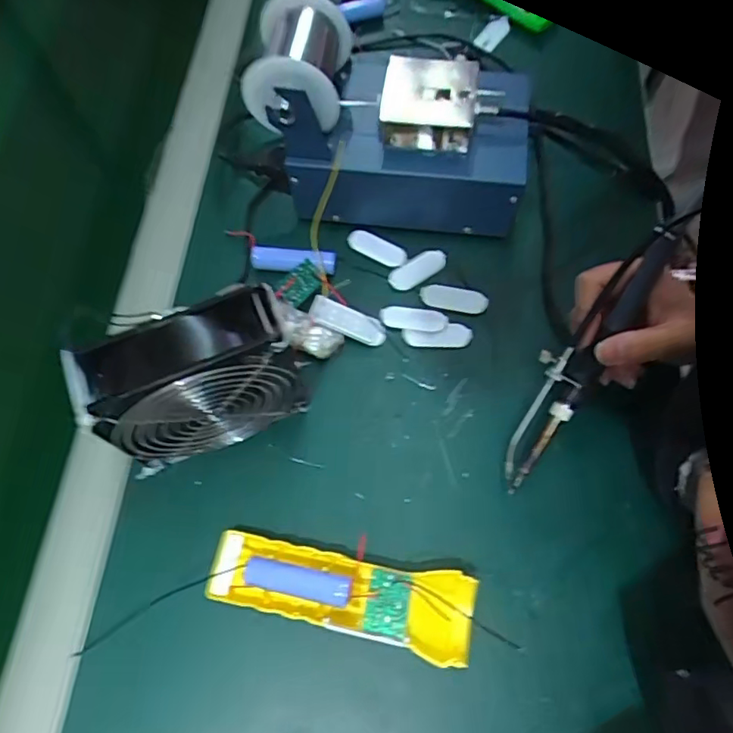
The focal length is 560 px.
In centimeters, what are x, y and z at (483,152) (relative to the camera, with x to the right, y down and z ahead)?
(8.3, -15.1, 39.5)

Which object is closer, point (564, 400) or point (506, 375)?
point (564, 400)

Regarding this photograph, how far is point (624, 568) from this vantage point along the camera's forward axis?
1.188 feet

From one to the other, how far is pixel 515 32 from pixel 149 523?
53.7 centimetres

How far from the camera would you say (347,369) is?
0.420 metres

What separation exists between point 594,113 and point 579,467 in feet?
1.035

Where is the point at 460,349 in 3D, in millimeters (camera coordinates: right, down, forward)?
(72, -13, 425)

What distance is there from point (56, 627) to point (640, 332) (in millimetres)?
421

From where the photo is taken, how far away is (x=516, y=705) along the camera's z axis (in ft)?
1.111

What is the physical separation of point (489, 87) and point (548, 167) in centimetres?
9.5

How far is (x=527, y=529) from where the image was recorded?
1.226ft

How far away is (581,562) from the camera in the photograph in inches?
14.31

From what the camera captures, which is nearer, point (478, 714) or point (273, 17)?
point (478, 714)

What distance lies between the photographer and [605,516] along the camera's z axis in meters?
0.371

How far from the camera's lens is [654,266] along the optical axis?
12.82 inches

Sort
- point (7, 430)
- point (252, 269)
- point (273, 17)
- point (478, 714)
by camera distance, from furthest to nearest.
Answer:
point (7, 430) > point (252, 269) > point (273, 17) > point (478, 714)

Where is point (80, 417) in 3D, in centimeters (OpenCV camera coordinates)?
(-14.9, 2.7, 29.1)

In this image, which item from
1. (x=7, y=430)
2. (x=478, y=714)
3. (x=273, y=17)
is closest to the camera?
(x=478, y=714)

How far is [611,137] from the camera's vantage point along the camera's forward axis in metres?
0.481

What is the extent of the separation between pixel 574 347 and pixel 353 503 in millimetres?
179

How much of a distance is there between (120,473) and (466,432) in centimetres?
25.1

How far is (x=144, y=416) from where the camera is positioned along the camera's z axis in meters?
0.314
